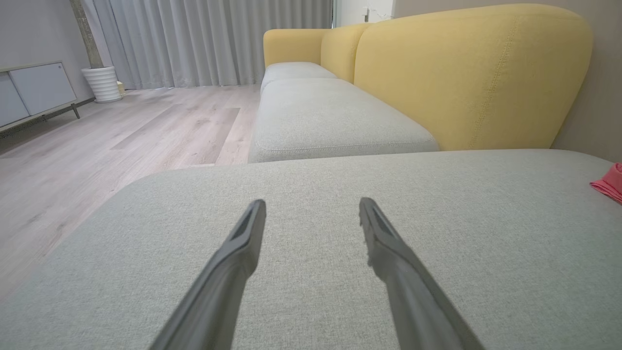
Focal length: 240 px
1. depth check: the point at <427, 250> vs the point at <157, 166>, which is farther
The point at <157, 166>
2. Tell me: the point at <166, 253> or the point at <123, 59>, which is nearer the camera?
The point at <166, 253>
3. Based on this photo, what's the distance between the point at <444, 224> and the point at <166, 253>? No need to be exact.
Around 0.34 meters
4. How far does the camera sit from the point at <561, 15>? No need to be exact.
Around 0.52 meters
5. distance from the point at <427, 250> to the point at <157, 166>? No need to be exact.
Around 1.41 meters
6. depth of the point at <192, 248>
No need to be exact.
Around 0.28 meters
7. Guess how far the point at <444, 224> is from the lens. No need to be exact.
Around 0.30 meters
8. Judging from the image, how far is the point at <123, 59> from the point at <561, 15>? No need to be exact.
Around 4.35 meters
